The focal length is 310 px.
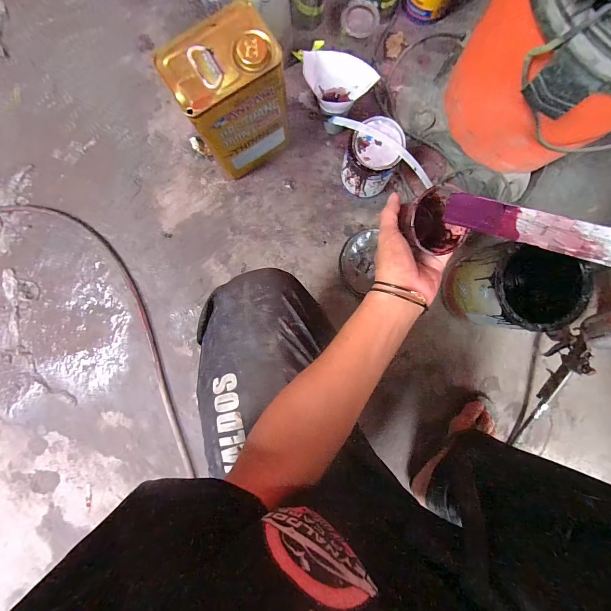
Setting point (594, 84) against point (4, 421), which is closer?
point (594, 84)

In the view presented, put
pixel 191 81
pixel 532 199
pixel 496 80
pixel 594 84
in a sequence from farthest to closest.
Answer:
pixel 532 199 → pixel 496 80 → pixel 191 81 → pixel 594 84

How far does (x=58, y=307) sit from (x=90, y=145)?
0.345m

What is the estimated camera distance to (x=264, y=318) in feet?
1.189

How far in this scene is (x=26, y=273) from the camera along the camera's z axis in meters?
0.665

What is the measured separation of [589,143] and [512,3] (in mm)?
240

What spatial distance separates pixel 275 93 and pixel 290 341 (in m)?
0.394

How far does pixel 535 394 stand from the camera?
0.654 meters

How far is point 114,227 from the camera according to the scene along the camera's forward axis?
666 mm

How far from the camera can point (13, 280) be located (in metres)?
0.660

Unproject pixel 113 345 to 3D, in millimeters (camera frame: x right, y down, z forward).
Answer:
(-409, 87, 675)

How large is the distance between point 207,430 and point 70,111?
0.703 m

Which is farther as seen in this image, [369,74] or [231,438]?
[369,74]

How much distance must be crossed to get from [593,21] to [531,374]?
61.6 centimetres

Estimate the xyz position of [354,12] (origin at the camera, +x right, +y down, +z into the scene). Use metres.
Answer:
(0.090, -0.526, 0.557)

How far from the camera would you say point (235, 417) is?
0.347 m

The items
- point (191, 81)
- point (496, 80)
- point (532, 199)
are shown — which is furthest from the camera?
point (532, 199)

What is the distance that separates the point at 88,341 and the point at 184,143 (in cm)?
46.9

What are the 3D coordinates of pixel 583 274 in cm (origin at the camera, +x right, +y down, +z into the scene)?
(45.2, -4.9, 47.9)

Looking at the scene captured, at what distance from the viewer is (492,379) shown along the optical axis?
67.3cm

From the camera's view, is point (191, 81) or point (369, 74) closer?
point (191, 81)

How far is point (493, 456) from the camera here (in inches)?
21.62

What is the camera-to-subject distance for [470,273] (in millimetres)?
562
